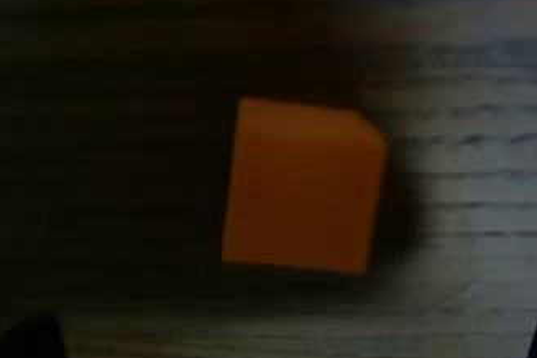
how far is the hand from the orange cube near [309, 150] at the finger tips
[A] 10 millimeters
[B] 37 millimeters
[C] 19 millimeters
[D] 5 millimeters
B
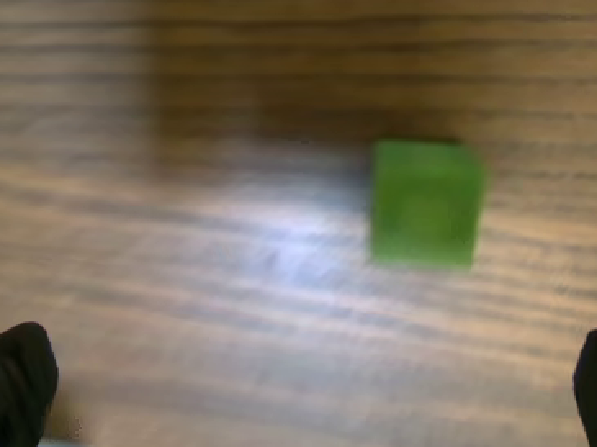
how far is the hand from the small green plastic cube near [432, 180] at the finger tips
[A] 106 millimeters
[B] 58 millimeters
B
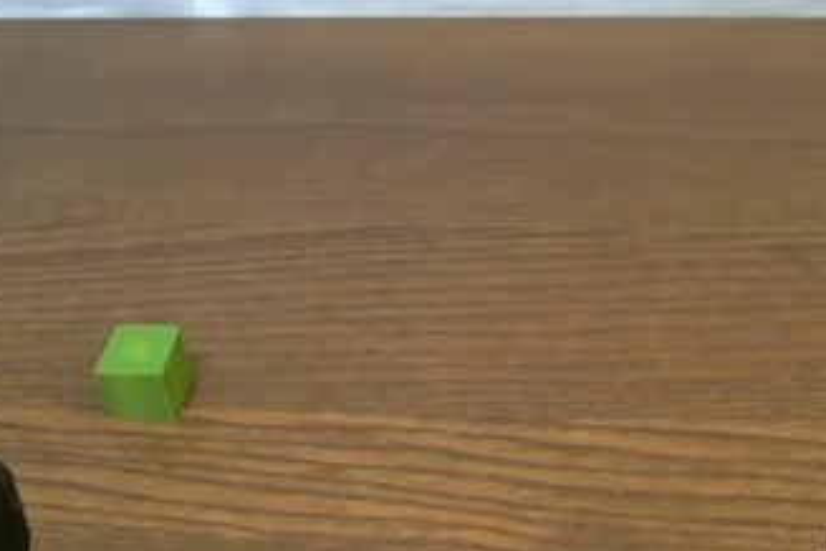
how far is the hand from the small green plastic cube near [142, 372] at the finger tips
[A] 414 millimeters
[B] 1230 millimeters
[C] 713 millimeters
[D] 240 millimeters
D
